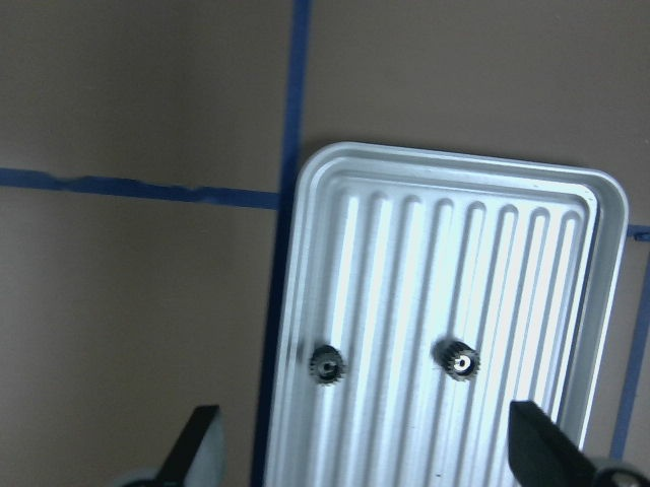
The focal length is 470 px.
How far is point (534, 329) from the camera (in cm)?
30.2
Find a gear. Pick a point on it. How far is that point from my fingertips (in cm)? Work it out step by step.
Where the fingertips would meet: at (362, 416), depth ≈ 16.0 cm
Gear: at (326, 364), depth ≈ 28.5 cm
Ahead = object depth - fingertip depth = 28.5 - 16.0 = 12.5 cm
Right of the fingertips ≈ -1.4 cm
Down from the fingertips ≈ 1.6 cm
Distance = sqrt(ahead^2 + right^2 + down^2) = sqrt(12.5^2 + (-1.4)^2 + 1.6^2) = 12.7 cm
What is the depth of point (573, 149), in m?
0.29
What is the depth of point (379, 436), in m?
0.30
